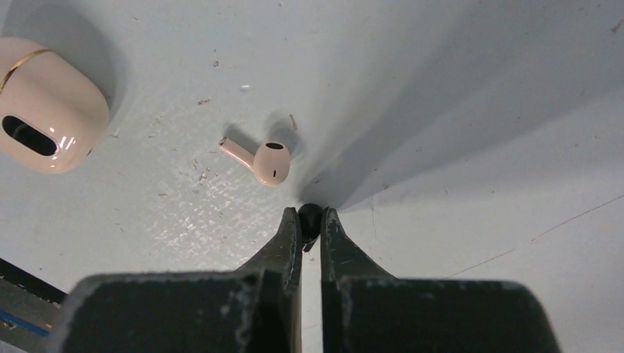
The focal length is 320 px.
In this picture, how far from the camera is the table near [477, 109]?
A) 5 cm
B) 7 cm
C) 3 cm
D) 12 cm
D
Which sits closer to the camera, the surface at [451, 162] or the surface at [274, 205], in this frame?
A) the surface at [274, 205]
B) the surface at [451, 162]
B
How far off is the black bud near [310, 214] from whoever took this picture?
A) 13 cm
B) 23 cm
A
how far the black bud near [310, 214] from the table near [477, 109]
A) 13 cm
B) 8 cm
B
